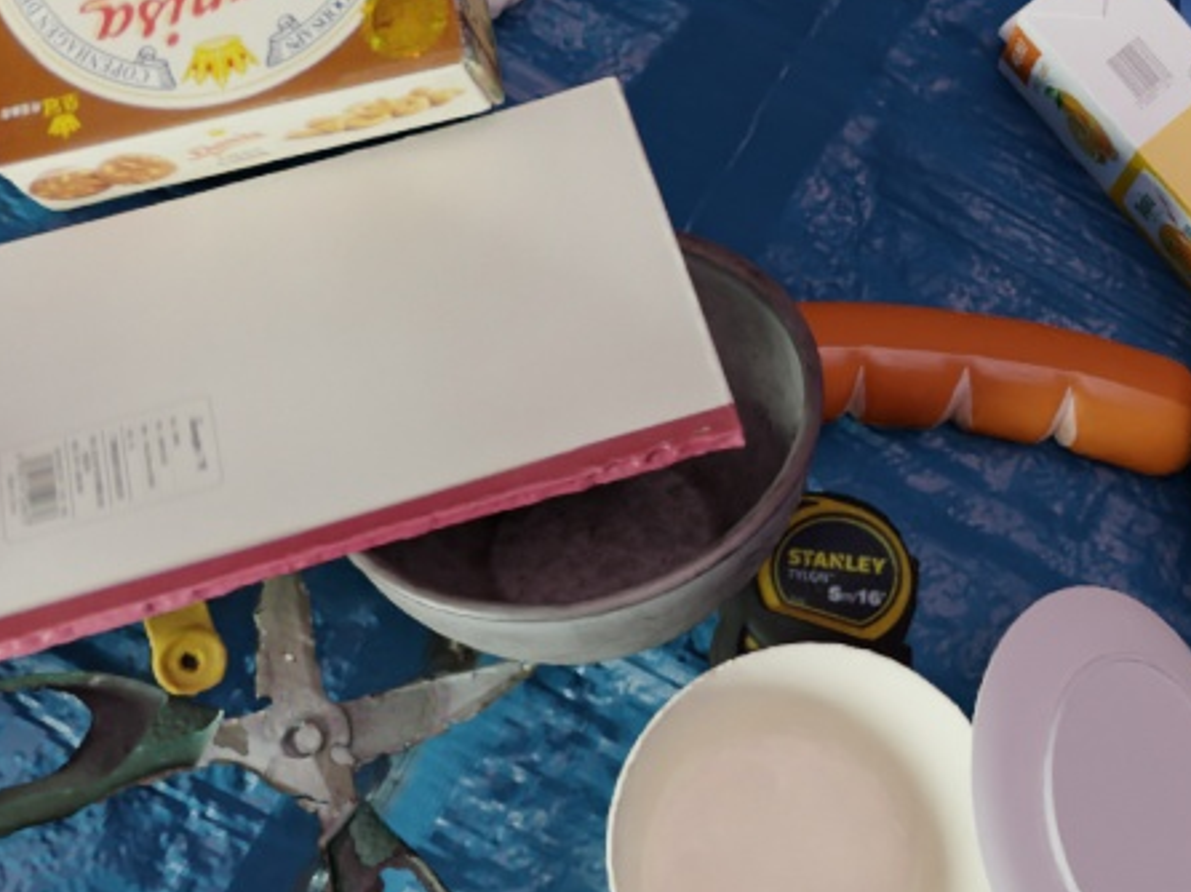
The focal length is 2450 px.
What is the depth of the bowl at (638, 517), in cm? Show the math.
Edge pixels: (436, 635), (788, 295)
True size ≈ 14.1 cm
Size in pixels = √((788 - 436)² + (635 - 295)²) = 489 px
Distance = focal length · true size / size in pixels = 2450 · 14.1 / 489 = 70.6 cm
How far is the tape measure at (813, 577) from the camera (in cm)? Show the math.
Edge pixels: (720, 611), (914, 611)
True size ≈ 5.9 cm
Size in pixels = 914 - 720 = 194 px
Distance = focal length · true size / size in pixels = 2450 · 5.9 / 194 = 74.5 cm
